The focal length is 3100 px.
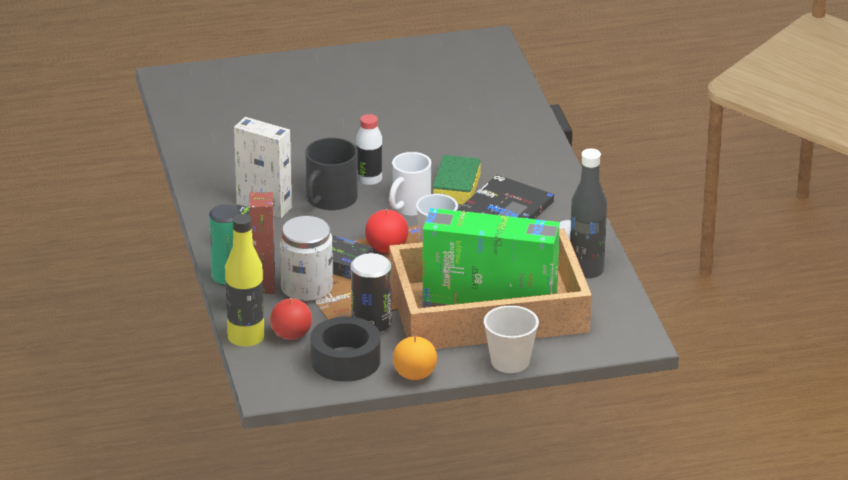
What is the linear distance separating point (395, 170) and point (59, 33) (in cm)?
223.2

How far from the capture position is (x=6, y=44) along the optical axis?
736.9cm

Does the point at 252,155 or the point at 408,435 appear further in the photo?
the point at 408,435

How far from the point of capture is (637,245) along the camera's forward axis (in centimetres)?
667.8

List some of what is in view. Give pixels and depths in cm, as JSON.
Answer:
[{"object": "box", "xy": [264, 236], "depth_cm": 514.0}, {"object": "can", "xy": [371, 290], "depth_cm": 505.2}]

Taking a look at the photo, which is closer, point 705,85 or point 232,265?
point 232,265

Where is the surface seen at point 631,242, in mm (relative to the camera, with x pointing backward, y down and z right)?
(-6687, 5, 447)

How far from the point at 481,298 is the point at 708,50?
2375 mm

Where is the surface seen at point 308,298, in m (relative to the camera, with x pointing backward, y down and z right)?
(-5.175, 0.098, -0.193)

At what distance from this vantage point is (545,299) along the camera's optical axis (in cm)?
506.2

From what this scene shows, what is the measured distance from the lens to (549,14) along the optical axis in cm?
749.8

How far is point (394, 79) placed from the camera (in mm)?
5783

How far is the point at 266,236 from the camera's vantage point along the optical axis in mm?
5140

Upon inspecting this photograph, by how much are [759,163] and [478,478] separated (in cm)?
130.4

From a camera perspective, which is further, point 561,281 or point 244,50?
point 244,50

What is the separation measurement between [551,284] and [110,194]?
197.9 cm

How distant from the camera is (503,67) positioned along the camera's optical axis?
582.1cm

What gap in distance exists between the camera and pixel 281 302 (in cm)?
508.2
